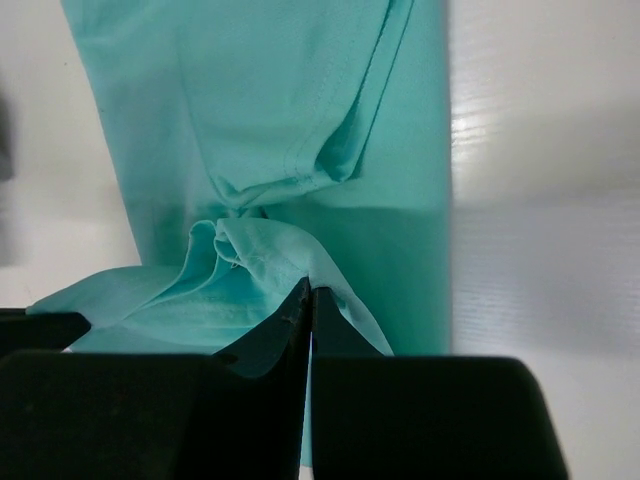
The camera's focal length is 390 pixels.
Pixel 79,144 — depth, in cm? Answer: around 29.0 cm
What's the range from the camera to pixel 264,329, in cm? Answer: around 9.5 cm
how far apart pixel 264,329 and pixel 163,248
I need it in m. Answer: around 0.203 m
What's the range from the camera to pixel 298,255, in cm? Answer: around 16.6 cm
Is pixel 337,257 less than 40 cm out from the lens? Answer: yes
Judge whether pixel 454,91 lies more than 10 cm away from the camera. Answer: yes
